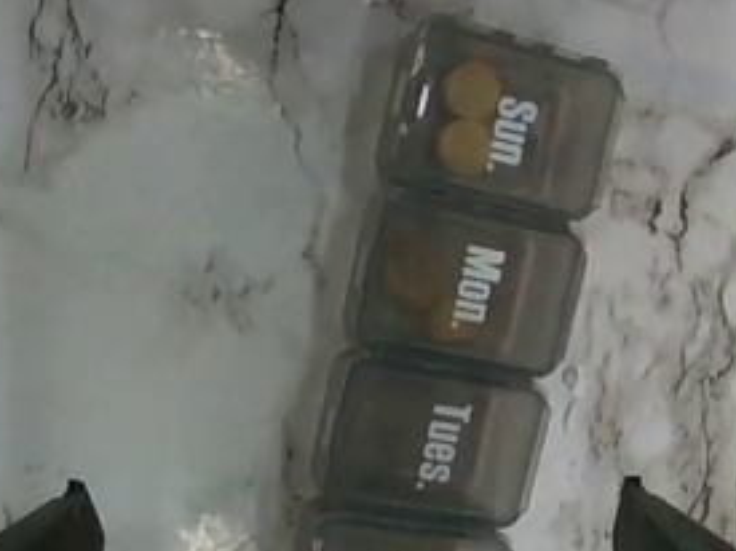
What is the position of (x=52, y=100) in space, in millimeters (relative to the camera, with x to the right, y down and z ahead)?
(-53, -29, 183)

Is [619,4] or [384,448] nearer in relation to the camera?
[384,448]

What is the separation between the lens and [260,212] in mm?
195

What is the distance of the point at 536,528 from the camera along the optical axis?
0.217 meters

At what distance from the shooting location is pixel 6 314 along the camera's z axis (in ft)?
0.606

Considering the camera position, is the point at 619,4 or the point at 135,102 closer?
the point at 135,102

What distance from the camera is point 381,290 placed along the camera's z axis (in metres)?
0.179

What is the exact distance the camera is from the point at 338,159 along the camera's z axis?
0.197 metres

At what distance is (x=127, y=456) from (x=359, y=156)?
0.230 ft

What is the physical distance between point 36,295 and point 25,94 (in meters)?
0.034

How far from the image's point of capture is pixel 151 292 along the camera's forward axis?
0.626 feet

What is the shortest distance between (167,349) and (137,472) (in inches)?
0.93

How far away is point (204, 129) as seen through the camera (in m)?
0.191

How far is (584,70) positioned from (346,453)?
0.254 feet

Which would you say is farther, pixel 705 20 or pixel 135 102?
pixel 705 20

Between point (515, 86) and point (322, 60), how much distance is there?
37 millimetres

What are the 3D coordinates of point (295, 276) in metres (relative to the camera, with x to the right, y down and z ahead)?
(-0.013, 0.001, 0.198)

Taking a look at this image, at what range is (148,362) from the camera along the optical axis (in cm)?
19.2

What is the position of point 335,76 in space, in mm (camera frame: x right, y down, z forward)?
(-6, -36, 196)

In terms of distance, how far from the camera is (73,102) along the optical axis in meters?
0.184

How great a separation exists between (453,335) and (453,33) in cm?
5.1
